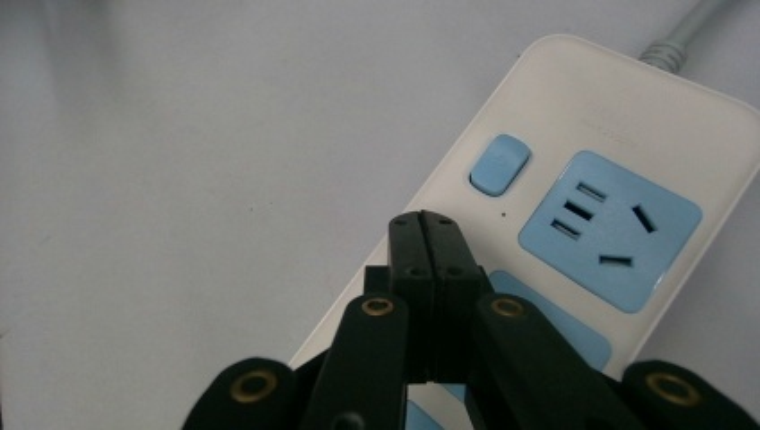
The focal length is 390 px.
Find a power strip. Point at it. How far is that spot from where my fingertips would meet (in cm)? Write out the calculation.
Where the fingertips would meet: at (410, 237), depth ≈ 11.2 cm
Power strip: at (590, 180), depth ≈ 10.6 cm
Ahead = object depth − fingertip depth = 10.6 − 11.2 = -0.6 cm
Right of the fingertips ≈ 4.9 cm
Down from the fingertips ≈ -1.6 cm
Distance = √(ahead² + right² + down²) = √((-0.6)² + 4.9² + (-1.6)²) = 5.2 cm
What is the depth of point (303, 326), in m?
0.143
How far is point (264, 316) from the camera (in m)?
0.148
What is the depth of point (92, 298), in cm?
17.0
